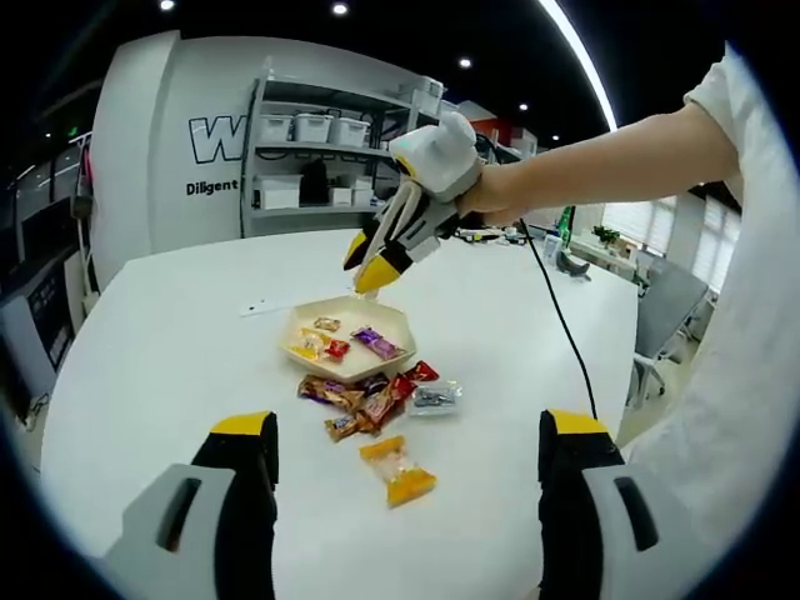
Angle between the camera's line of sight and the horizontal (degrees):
26
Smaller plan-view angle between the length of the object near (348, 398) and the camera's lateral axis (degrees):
14
